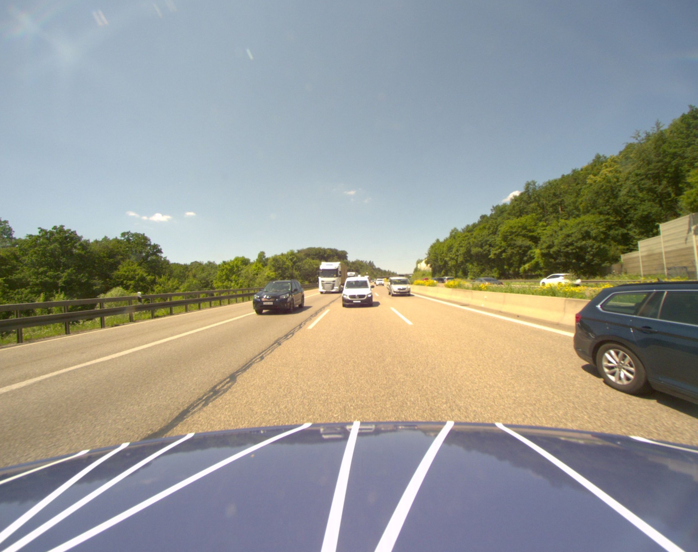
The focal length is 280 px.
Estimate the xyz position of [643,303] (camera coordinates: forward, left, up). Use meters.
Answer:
(3.33, -3.69, -0.35)

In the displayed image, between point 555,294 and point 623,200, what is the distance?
53.6 meters

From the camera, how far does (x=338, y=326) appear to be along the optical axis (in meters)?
10.2

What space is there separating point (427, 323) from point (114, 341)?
33.4ft

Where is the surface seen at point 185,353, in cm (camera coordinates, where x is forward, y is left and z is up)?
(700, 406, -193)

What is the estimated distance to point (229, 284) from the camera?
4785 cm

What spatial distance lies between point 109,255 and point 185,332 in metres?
76.4

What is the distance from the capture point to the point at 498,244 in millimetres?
53250

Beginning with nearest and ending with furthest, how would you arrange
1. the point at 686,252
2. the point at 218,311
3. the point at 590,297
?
1. the point at 590,297
2. the point at 218,311
3. the point at 686,252

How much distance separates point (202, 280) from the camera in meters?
60.7

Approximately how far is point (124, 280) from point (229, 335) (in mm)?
69432

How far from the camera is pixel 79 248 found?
183 feet

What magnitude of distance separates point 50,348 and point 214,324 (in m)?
4.67

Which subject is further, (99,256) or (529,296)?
(99,256)

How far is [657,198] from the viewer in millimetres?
42959

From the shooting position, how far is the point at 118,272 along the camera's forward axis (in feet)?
200

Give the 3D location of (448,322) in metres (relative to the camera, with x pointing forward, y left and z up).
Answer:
(10.36, -3.81, -1.77)

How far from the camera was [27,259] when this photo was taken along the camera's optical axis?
156 ft

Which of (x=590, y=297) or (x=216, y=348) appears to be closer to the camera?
(x=590, y=297)

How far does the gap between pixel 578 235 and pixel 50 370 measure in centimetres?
4481

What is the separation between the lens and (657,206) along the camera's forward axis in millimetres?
39057

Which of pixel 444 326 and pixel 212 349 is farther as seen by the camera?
pixel 444 326

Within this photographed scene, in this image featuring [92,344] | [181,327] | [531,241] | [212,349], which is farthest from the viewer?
[531,241]
